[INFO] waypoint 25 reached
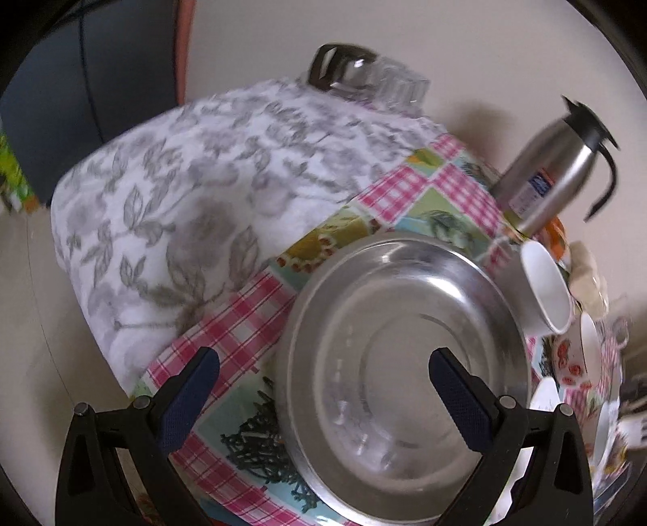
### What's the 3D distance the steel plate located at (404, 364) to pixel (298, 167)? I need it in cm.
22.6

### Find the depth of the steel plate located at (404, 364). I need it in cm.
18.0

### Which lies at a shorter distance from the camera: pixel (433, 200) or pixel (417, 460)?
pixel (417, 460)

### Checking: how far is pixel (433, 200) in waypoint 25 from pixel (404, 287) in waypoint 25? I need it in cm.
14.8

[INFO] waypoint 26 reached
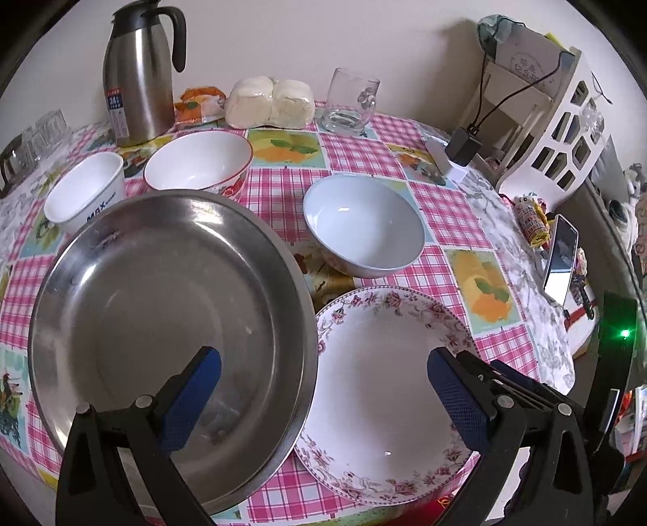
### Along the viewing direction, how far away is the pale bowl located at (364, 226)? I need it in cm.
25.2

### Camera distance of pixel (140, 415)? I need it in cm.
5.5

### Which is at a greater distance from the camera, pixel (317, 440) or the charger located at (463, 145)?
charger located at (463, 145)

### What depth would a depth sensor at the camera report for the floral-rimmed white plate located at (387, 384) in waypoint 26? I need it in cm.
18.8

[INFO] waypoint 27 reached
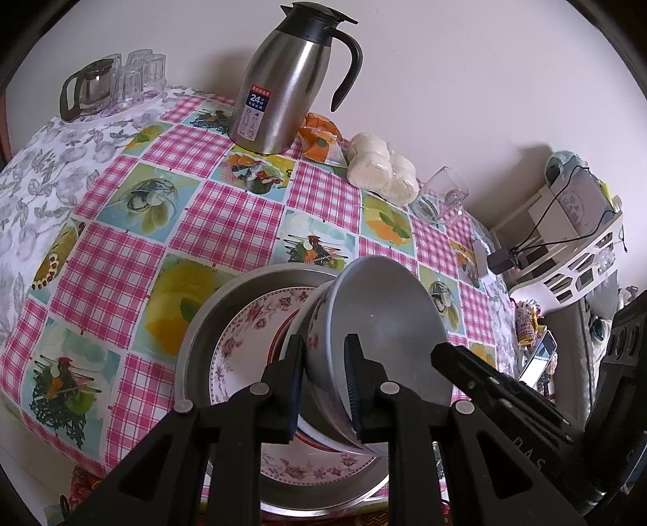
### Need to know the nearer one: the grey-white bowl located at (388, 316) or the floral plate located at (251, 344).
grey-white bowl

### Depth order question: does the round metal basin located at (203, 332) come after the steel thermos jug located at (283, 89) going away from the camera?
nope

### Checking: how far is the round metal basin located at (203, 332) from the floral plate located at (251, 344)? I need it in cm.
4.9

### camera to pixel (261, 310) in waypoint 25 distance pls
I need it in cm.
17.6

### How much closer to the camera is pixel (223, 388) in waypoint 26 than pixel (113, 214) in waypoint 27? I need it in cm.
7.9

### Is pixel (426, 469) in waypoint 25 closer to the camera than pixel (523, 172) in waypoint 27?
yep

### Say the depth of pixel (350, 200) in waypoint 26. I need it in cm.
24.5

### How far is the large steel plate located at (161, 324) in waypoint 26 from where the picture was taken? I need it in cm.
15.3

